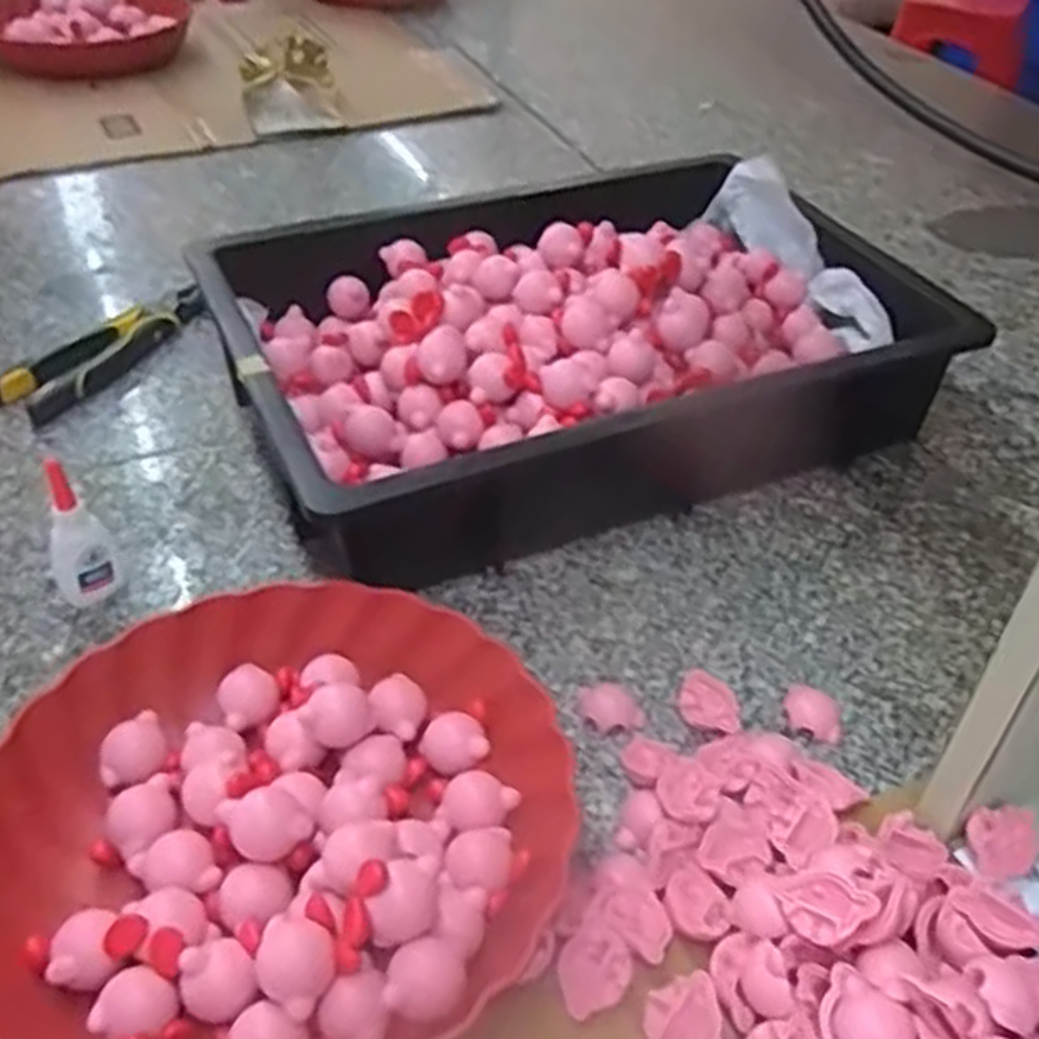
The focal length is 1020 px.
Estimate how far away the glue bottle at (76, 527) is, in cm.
54.9
